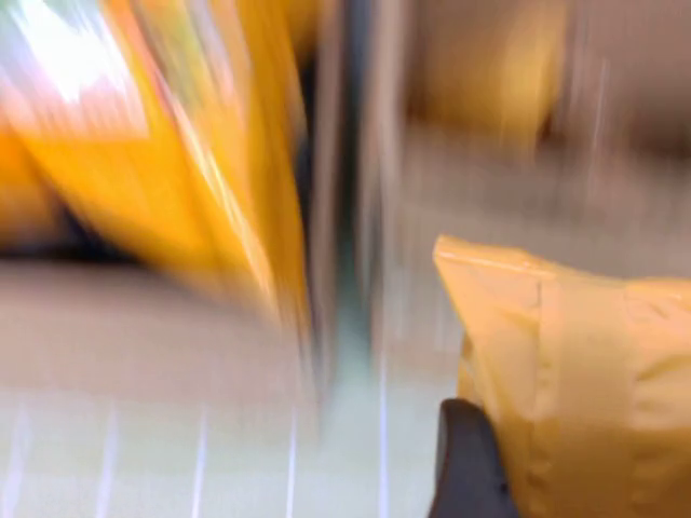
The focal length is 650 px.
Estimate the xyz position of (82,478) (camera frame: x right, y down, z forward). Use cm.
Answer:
(-13.2, 10.4, 33.4)

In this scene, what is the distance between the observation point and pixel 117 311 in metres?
0.357

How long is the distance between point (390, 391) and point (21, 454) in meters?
0.193

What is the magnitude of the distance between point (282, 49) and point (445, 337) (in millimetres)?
167

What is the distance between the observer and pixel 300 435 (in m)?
0.344

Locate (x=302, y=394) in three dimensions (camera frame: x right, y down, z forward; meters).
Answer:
(-0.022, 0.065, 0.350)

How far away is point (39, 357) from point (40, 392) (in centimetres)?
1.8

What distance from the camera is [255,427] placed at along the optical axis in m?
0.345

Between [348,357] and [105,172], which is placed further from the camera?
[348,357]

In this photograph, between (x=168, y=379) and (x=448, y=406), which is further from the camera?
(x=168, y=379)

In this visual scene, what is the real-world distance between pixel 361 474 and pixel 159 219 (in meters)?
0.181

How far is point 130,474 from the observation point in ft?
1.099

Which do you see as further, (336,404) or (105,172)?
(336,404)

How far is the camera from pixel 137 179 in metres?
0.218

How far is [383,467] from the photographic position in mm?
339

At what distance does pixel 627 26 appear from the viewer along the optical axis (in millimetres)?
355

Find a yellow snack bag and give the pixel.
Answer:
(572, 368)

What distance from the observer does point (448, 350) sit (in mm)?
335
